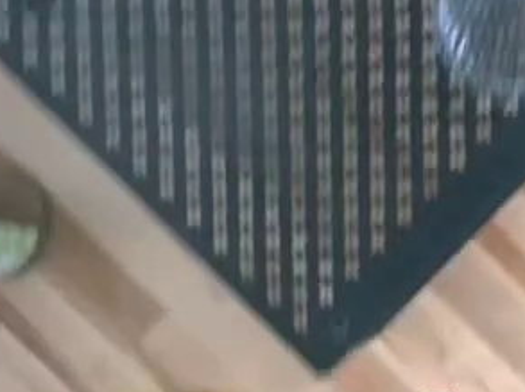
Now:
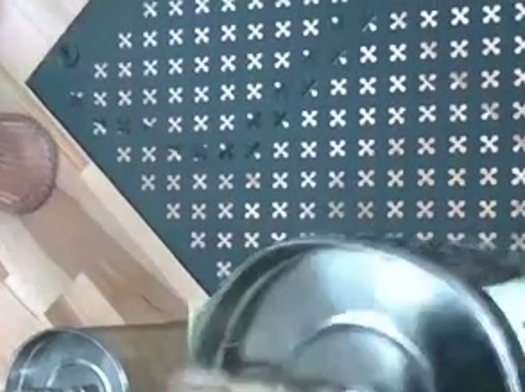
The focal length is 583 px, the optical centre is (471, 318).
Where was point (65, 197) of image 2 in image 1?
out of view
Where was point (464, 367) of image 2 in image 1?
out of view
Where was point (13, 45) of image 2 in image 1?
out of view
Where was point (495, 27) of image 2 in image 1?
out of view
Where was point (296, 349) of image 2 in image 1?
out of view
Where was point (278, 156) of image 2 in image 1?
out of view
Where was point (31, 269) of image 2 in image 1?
out of view
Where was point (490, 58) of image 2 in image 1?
out of view
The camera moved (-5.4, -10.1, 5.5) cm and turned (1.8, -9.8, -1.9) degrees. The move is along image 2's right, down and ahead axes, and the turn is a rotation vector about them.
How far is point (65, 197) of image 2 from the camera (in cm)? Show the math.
In image 1: out of view, so can't triangulate
Estimated depth ≈ 38.9 cm
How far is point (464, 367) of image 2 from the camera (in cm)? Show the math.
In image 1: out of view, so can't triangulate
Estimated depth ≈ 10.8 cm
